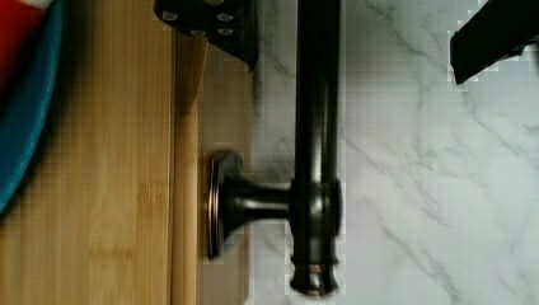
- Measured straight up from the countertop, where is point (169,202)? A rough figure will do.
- Its height is 13 centimeters.
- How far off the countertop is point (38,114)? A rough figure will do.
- Its height is 15 centimeters.
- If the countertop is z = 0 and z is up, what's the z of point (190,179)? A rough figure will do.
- It's 12 centimeters up.
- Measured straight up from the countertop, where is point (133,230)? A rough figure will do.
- It's 13 centimeters up.
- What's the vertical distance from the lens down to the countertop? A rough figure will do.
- It's 28 centimeters up.
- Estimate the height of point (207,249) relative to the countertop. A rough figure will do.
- It's 11 centimeters up.
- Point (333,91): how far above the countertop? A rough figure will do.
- It's 9 centimeters up.
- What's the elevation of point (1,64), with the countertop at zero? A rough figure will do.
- It's 16 centimeters up.
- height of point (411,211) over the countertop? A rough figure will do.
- Its height is 0 centimeters.
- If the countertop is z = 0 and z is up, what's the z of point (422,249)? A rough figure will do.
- It's 0 centimeters up.
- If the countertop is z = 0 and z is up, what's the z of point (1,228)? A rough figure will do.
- Its height is 13 centimeters.
